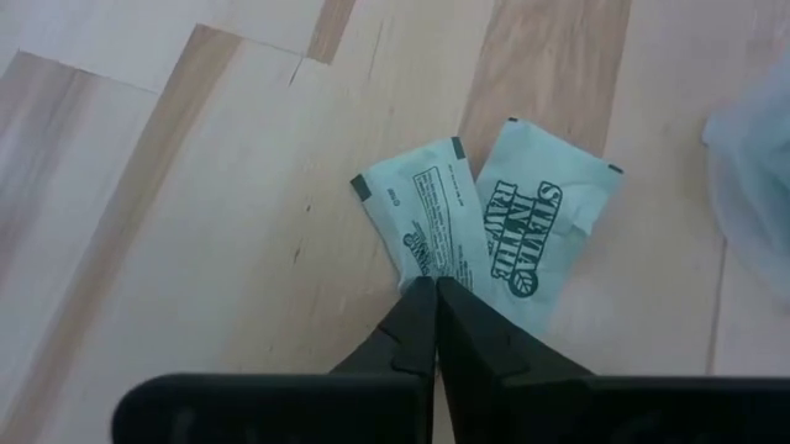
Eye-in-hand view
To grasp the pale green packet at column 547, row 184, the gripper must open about 3.2 centimeters.
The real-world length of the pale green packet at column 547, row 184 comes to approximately 4.7 centimeters.
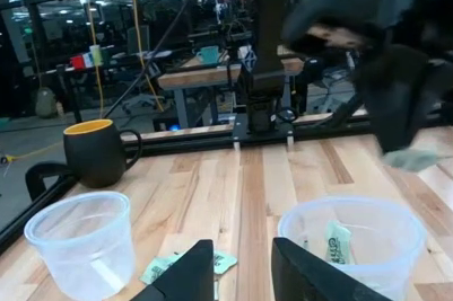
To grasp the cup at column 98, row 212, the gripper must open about 8.7 centimeters.
